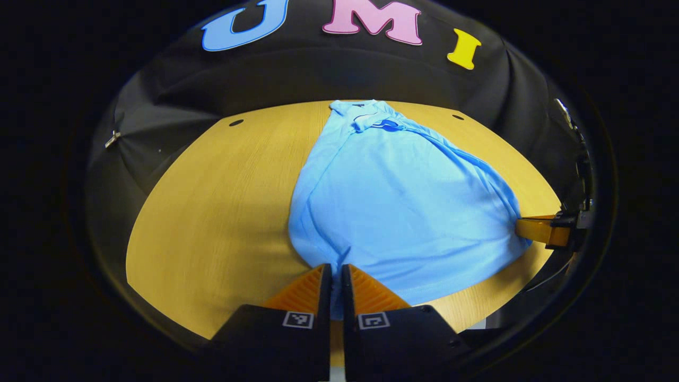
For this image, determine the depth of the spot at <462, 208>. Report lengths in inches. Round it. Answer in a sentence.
Looking through the camera, the spot at <462, 208> is about 7 inches away.
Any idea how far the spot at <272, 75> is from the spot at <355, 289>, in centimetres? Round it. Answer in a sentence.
A straight line from the spot at <272, 75> to the spot at <355, 289> would be 65 centimetres long.
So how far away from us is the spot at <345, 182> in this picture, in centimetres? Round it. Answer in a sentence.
The depth of the spot at <345, 182> is 23 centimetres.
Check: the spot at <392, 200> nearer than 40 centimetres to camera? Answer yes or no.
Yes
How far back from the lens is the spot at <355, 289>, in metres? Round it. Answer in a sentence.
The spot at <355, 289> has a depth from the camera of 0.10 metres.
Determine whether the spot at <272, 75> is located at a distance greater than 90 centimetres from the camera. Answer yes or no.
No
